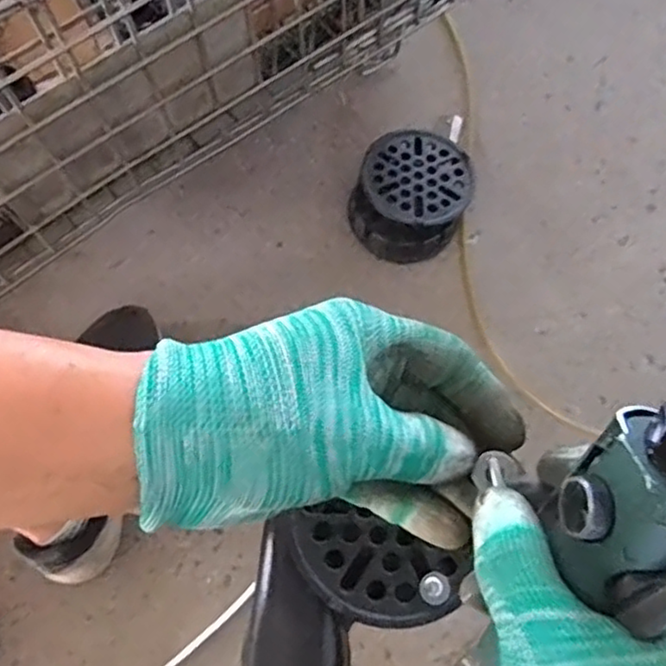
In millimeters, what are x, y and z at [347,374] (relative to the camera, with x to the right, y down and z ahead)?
(5, 15, 234)

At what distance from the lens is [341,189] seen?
82.1 cm

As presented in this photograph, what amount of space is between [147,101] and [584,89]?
0.592m

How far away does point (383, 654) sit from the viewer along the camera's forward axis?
2.222ft

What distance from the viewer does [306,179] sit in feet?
2.694

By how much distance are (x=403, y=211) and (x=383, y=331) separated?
1.721 ft

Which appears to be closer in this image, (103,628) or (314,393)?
(314,393)

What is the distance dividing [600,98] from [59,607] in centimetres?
88.3

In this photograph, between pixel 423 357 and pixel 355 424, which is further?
pixel 423 357

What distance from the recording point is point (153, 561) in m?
0.696

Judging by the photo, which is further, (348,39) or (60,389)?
(348,39)

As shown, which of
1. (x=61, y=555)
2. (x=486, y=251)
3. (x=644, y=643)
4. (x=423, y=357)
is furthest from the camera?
(x=486, y=251)

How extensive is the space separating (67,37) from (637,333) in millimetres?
662

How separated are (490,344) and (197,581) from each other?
0.402 m

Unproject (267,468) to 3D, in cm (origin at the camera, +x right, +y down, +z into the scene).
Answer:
(-2.1, 4.5, 21.6)

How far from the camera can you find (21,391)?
0.678ft

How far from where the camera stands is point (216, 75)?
22.76 inches

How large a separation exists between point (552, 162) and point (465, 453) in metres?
0.672

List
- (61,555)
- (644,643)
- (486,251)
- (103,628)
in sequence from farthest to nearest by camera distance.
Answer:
1. (486,251)
2. (103,628)
3. (61,555)
4. (644,643)

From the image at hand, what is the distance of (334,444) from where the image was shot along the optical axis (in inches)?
8.72

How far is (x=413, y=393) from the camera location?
0.279 metres

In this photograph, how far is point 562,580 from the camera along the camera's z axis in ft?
0.698

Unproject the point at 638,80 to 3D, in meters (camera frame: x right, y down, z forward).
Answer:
(0.401, -0.331, 0.864)
